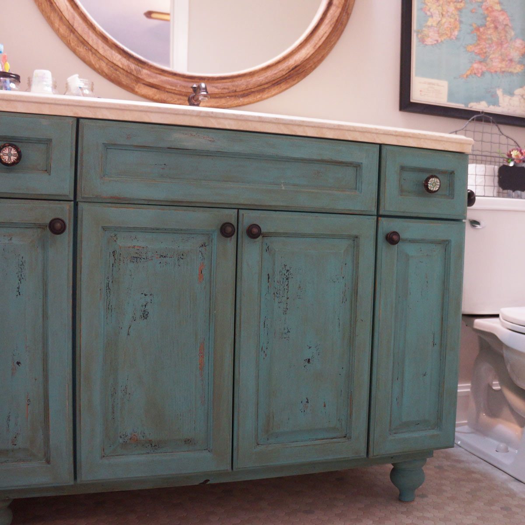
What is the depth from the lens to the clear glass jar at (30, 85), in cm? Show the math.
Opposite edges: (26, 83), (56, 86)
Real size across the line of sight ≈ 7.4 cm
Size in the image = √((56 - 26)² + (86 - 83)²) = 30 px
Focal length ≈ 510 px
Distance = focal length × real size / size in the image = 510 × 7.4 / 30 = 125.8 cm
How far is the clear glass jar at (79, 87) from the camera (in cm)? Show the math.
Opposite edges: (66, 86), (93, 86)
Real size across the line of sight ≈ 6.8 cm
Size in the image = 93 - 66 = 27 px
Distance = focal length × real size / size in the image = 510 × 6.8 / 27 = 128.4 cm
